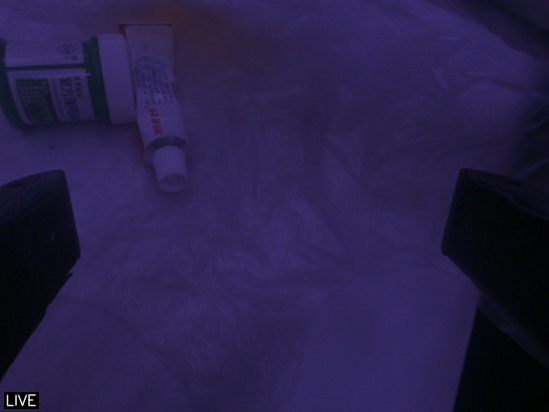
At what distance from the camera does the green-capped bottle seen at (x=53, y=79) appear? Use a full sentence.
The image puts the green-capped bottle seen at (x=53, y=79) at a depth of 5.9 in.
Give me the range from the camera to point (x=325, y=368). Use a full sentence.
The distance from the camera to point (x=325, y=368) is 5.6 in.
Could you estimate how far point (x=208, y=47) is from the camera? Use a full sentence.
The distance from the camera to point (x=208, y=47) is 9.0 in.
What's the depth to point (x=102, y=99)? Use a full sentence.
From where the picture was taken, point (x=102, y=99) is about 6.4 in away.
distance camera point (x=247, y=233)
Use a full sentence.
Looking through the camera, point (x=247, y=233) is about 6.5 in away.
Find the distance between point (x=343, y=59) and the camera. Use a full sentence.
From the lens, point (x=343, y=59) is about 10.0 in away.
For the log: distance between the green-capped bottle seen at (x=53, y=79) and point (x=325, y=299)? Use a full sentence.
In the real scene, the green-capped bottle seen at (x=53, y=79) and point (x=325, y=299) are separated by 5.8 in, point to point.
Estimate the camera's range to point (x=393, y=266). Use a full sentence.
Point (x=393, y=266) appears at a camera distance of 6.9 in.
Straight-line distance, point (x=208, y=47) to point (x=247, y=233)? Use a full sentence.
The distance separating point (x=208, y=47) and point (x=247, y=233) is roughly 5.2 in.
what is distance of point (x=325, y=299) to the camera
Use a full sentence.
The z-distance from the camera to point (x=325, y=299) is 6.2 in.
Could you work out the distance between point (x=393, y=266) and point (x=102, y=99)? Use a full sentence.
Point (x=393, y=266) and point (x=102, y=99) sit about 6.0 in from each other.
